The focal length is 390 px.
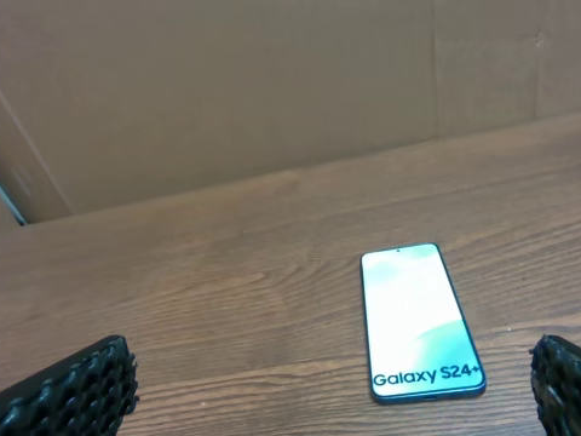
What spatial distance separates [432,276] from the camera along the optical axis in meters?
0.331

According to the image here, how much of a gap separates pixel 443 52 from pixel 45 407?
59.2 cm

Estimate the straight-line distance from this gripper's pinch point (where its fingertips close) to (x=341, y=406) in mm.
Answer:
194

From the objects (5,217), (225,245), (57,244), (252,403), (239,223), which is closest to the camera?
(252,403)

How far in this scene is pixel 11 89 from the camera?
630mm

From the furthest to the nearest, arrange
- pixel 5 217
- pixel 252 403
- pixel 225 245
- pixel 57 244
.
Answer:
pixel 5 217
pixel 57 244
pixel 225 245
pixel 252 403

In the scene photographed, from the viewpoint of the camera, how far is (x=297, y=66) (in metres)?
0.563

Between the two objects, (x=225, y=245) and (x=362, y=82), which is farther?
(x=362, y=82)

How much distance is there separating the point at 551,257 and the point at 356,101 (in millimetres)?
353

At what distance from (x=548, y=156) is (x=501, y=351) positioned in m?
0.318

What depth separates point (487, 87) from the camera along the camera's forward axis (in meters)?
0.552

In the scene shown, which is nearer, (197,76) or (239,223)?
(239,223)

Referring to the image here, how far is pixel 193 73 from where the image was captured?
0.586m

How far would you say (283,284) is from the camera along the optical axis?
0.389m

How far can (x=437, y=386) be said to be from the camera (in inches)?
9.68

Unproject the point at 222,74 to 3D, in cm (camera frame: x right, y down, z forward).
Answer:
(-9.8, -20.9, 58.2)

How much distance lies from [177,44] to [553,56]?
20.96 inches

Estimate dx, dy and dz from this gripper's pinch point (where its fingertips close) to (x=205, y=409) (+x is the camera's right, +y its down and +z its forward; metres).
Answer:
(-0.068, 0.106, 0.195)

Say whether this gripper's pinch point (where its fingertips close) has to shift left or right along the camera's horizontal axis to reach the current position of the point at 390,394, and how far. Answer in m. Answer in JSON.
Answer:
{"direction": "right", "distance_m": 0.059}

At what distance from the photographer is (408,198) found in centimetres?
46.6

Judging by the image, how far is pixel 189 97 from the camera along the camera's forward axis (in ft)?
1.985

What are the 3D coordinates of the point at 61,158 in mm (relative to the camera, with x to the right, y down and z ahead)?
(-381, -100, 686)

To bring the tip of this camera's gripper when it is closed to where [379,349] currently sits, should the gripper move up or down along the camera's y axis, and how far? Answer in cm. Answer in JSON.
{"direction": "down", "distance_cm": 6.2}

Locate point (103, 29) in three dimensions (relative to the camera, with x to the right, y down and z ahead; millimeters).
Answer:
(-260, -263, 568)

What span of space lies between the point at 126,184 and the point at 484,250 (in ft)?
1.906

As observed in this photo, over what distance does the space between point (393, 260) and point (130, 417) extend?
0.250 m
